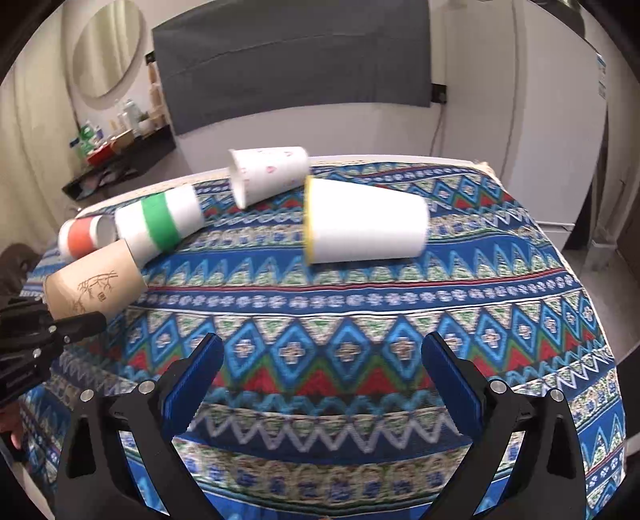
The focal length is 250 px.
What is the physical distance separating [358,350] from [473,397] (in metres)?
0.096

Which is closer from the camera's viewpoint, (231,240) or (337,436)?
(337,436)

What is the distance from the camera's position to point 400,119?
860 mm

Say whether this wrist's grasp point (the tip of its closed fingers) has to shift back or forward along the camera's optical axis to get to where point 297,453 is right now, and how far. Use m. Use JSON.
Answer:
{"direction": "back", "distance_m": 0.021}

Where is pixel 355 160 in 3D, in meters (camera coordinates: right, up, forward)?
(0.059, 0.171, 0.369)

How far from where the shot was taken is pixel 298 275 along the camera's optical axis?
204 millimetres

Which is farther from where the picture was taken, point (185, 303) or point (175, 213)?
point (175, 213)

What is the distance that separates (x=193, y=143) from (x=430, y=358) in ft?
4.045

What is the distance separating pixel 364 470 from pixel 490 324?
0.447 ft

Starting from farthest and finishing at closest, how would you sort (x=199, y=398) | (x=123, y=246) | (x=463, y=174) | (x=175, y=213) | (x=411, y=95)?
(x=411, y=95), (x=463, y=174), (x=175, y=213), (x=123, y=246), (x=199, y=398)

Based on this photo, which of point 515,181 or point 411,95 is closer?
point 515,181

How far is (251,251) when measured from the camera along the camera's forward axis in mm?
232

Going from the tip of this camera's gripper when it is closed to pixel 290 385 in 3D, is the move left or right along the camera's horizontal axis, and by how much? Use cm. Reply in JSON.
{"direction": "left", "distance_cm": 1.9}

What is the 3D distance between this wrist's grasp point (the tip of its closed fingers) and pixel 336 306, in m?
0.052

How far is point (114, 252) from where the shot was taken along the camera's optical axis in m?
0.129

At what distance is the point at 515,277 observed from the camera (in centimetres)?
17.6

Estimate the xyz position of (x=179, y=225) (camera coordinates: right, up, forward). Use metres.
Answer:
(-0.144, 0.042, 0.224)

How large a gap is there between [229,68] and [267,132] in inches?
13.64

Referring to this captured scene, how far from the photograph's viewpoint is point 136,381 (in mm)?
137

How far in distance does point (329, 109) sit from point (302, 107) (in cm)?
10.9

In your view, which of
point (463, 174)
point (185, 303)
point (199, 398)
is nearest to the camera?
point (199, 398)

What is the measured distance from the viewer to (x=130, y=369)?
5.68 inches

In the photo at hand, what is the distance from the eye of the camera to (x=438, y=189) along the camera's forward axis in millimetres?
287

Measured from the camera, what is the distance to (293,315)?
177mm

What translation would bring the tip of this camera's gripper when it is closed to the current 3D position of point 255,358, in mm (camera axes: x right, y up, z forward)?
(-44, -26, 25)

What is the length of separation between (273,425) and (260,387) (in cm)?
2.7

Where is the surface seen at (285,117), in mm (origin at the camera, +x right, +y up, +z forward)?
(-140, 615, 874)
